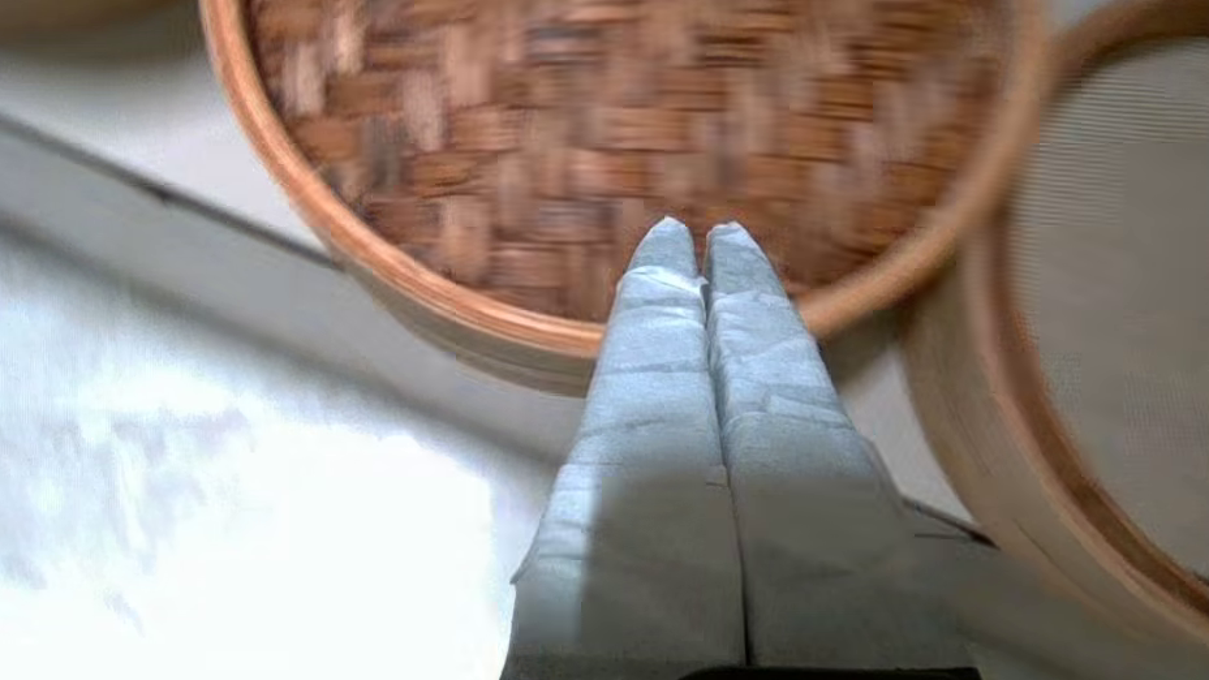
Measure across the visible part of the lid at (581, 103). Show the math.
Actual size ~ 25.0 cm
Edges: (232, 103), (1037, 103)
Apparent size = 1037 - 232 = 805 px
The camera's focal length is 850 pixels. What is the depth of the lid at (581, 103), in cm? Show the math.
Distance from the camera = focal length * actual size / apparent size = 850 * 25.0 / 805 = 26.4 cm
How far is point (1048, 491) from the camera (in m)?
0.284
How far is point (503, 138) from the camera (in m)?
0.269
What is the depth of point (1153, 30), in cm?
34.2
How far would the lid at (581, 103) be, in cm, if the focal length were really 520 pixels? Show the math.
Distance from the camera = focal length * actual size / apparent size = 520 * 25.0 / 805 = 16.1 cm
